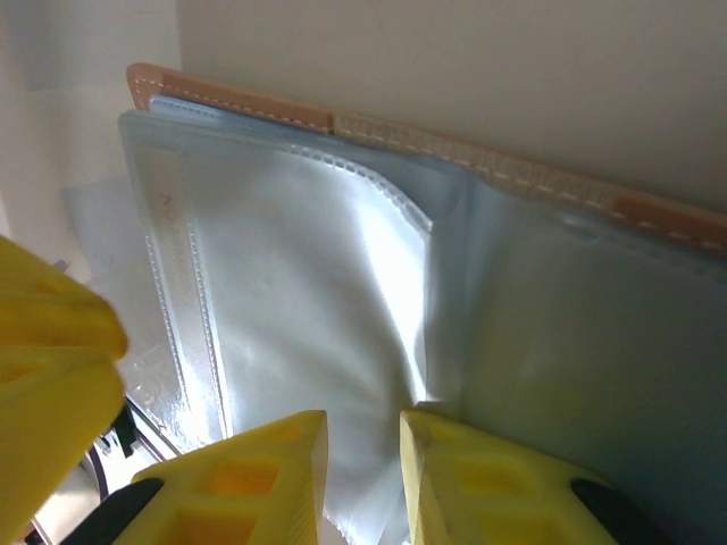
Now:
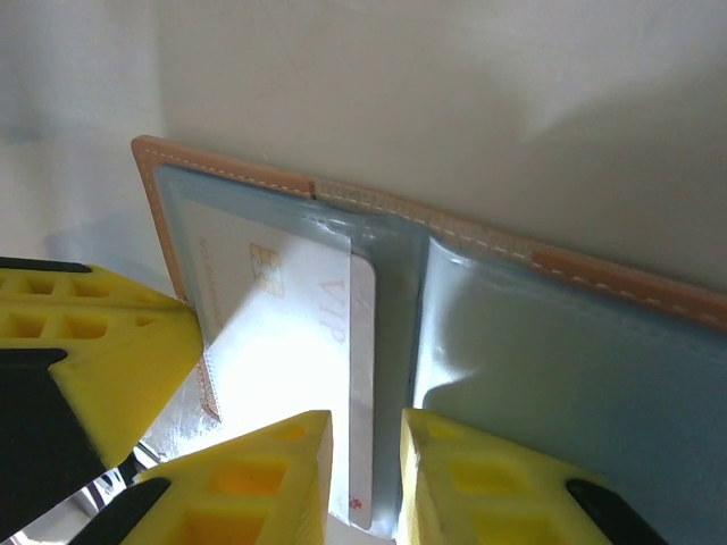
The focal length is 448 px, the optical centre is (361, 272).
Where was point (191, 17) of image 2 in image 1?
out of view
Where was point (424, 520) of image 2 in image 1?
on the gripper
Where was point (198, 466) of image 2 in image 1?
on the gripper
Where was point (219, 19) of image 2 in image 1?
out of view
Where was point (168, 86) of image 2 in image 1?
[200, 14]
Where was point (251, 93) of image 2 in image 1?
[298, 20]
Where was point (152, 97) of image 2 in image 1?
[181, 27]
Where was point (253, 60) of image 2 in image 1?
out of view
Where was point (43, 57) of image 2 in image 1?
out of view
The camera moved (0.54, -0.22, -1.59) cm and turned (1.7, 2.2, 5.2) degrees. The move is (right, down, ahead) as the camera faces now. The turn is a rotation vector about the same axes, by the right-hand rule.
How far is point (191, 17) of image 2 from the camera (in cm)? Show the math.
Match in image 1: out of view, so can't triangulate
Depth ≈ 9.1 cm
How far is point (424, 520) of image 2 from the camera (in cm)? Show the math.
Match in image 1: it moves with the camera, so can't triangulate
Depth ≈ 6.5 cm
